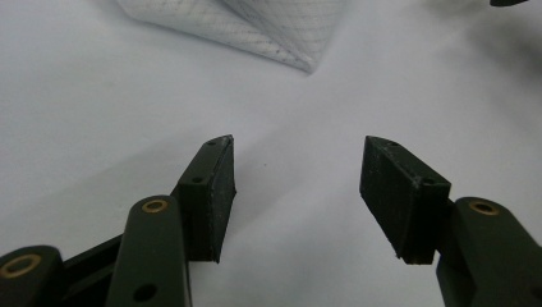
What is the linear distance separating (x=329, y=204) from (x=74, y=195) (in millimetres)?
108

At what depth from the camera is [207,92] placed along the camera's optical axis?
14.0cm

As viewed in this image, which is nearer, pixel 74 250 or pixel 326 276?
pixel 74 250

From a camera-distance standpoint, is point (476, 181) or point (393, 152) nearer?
point (393, 152)

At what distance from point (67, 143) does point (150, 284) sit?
91mm

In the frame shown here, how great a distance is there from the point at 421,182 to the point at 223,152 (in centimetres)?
5.8

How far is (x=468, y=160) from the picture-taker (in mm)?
178

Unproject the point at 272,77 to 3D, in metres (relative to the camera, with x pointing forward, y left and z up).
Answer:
(0.156, -0.002, 0.043)

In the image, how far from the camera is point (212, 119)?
13.4 centimetres

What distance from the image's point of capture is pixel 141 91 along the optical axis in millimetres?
129

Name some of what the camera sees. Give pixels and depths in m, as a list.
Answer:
- cloth (256, 24): 0.152 m

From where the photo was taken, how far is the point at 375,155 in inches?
3.65

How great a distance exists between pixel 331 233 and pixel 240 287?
4.8cm

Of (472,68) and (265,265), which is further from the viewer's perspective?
(472,68)

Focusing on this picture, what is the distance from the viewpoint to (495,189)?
0.175 metres

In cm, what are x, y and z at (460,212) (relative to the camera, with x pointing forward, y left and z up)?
(6.7, -4.6, -1.5)

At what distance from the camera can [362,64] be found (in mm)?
184

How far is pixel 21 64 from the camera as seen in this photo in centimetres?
11.8
